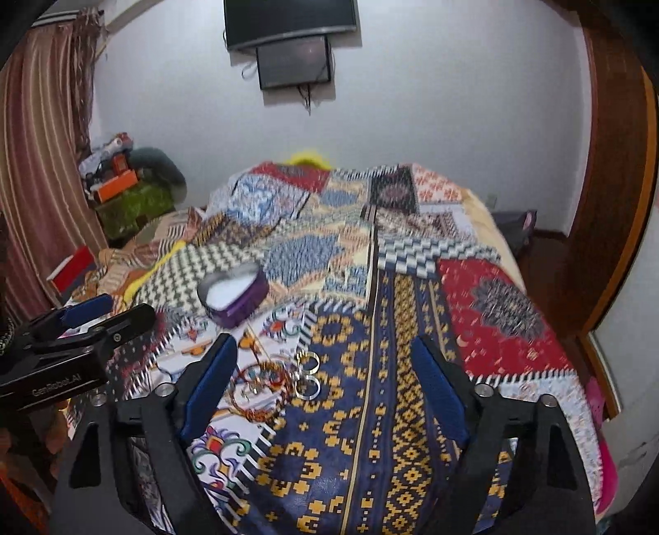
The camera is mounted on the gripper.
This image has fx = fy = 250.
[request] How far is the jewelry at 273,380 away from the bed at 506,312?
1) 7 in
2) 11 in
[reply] 2
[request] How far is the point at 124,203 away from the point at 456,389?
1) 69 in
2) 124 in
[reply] 1
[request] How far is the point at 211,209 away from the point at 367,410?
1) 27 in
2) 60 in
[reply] 1
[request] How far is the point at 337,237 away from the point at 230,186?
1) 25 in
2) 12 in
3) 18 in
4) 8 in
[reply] 3
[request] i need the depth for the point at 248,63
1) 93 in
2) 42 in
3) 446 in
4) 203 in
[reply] 2
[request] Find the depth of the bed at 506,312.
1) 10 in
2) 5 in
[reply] 1
